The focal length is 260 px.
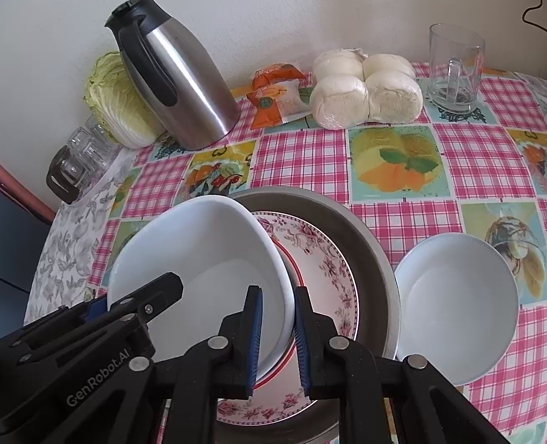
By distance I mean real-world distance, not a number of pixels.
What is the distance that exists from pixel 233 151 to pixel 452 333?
358 mm

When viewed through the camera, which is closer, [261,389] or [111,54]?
[261,389]

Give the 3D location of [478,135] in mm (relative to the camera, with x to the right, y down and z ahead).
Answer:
(275, -117, 249)

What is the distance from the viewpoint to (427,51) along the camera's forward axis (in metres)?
0.360

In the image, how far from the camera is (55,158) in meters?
0.461

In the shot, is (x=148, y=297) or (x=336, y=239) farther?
(x=336, y=239)

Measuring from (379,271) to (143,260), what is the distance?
163 millimetres

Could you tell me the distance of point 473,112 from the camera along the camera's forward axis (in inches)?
10.70

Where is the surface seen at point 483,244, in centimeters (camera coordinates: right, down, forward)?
(16.6, 1.7, 15.3)

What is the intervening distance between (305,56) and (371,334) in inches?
19.58

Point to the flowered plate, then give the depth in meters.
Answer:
[322, 265], 0.207 meters

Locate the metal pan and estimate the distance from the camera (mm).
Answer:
(372,249), 180 mm

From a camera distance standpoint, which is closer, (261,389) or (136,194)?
(261,389)

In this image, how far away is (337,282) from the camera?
0.191 m

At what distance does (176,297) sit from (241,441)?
0.120 metres

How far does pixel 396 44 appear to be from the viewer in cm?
37.2

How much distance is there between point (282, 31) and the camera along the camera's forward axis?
390 millimetres

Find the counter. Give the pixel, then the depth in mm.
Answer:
(393, 148), 282 mm

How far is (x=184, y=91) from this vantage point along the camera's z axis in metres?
0.322

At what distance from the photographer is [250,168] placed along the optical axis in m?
0.346
